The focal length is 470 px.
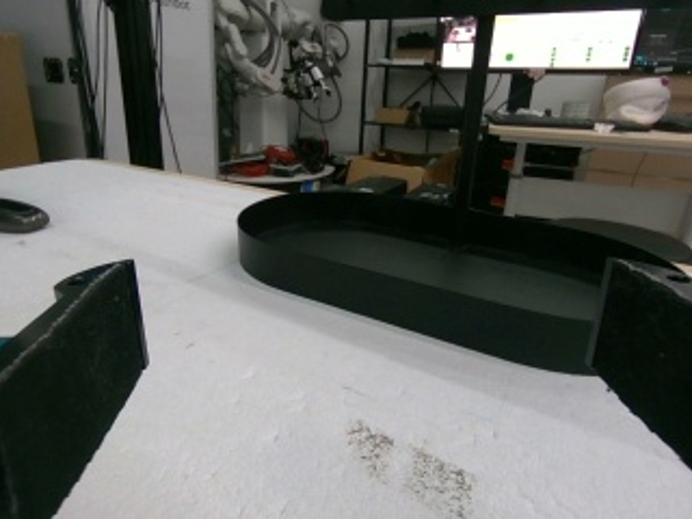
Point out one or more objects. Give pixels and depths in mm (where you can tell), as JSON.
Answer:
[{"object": "tray", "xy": [442, 286]}, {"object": "case", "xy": [3, 217], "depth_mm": 375}]

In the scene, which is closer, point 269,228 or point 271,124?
point 269,228

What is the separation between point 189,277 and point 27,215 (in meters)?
0.184

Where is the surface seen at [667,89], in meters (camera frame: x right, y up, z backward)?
(0.982, 0.521, -1.500)

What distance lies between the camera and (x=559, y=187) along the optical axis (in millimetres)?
1821

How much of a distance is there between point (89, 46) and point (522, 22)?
1.456m

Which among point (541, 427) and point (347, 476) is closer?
point (347, 476)

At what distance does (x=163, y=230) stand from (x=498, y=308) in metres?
0.294

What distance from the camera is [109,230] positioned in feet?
1.305

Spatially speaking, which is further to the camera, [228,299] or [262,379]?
[228,299]

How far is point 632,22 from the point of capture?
1447 mm

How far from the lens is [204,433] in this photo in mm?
182

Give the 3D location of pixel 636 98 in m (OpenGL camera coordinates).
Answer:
(0.895, 0.498, -1.503)

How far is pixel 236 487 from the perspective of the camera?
160 mm

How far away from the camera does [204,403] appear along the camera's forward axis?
0.649 feet

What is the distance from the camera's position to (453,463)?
17.6 centimetres

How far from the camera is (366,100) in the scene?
3460 mm

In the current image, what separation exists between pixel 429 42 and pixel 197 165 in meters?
1.617
